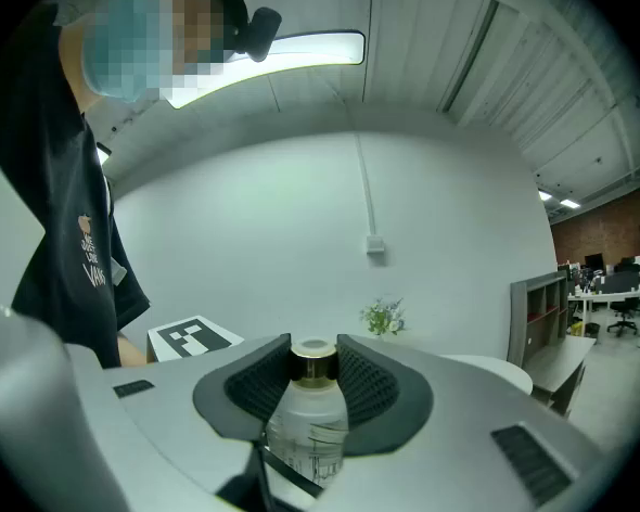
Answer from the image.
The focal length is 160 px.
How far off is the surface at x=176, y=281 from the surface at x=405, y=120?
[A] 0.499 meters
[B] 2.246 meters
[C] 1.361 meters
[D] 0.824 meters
[B] 2.246 meters

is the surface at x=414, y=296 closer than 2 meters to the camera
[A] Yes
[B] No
[A] Yes

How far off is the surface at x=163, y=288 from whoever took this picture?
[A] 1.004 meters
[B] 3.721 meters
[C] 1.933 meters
[A] 1.004 meters

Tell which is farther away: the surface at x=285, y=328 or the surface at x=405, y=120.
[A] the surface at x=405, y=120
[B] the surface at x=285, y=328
[A] the surface at x=405, y=120

